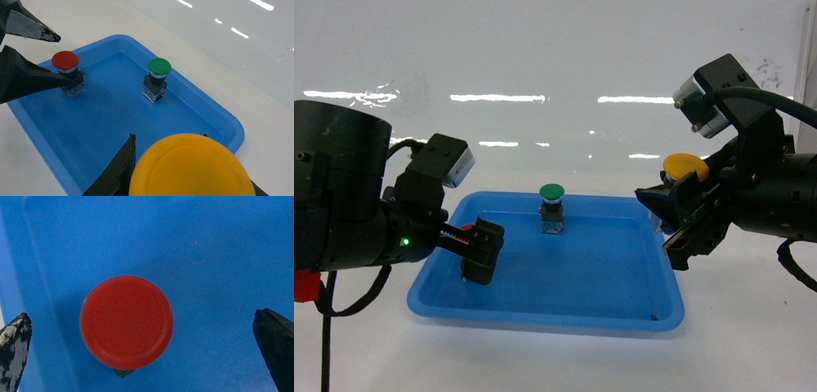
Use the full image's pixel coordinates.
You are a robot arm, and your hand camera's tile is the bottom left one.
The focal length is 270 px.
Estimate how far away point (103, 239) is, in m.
0.212
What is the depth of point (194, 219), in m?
0.214
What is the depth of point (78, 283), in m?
0.197
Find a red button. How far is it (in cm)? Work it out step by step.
Pixel: (127, 322)
Endpoints: (85, 343), (168, 301)
Apparent size = sqrt((168 - 85)^2 + (343 - 301)^2) = 93 px
Actual size: about 3.9 cm
Distance from the camera = focal length * actual size / apparent size = 270 * 3.9 / 93 = 11.3 cm
